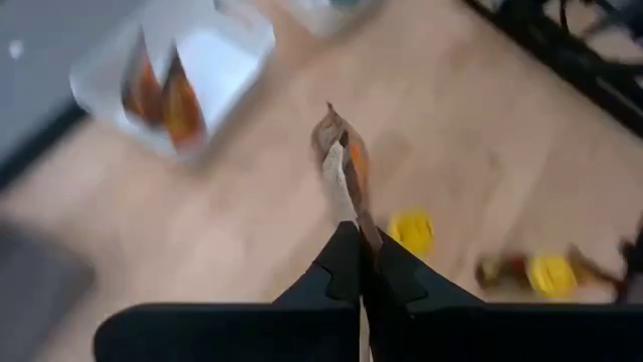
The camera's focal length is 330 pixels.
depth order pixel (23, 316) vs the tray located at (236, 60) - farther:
tray located at (236, 60)
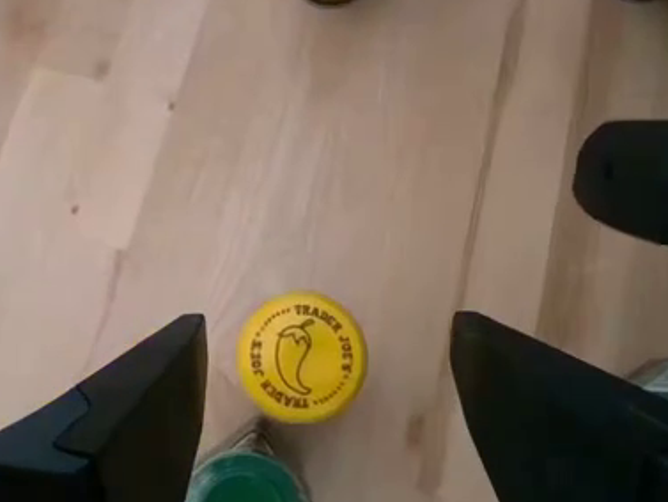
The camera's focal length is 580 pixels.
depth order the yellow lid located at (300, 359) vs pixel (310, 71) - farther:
pixel (310, 71)
